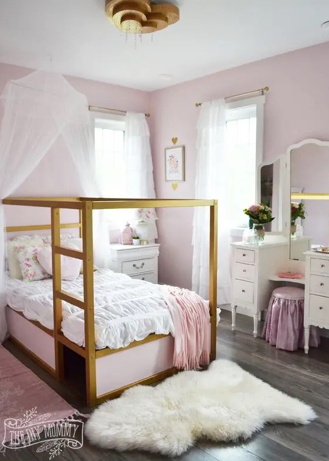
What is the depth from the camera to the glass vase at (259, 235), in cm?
397.4
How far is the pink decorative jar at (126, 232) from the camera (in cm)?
518.8
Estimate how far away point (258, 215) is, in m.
4.00
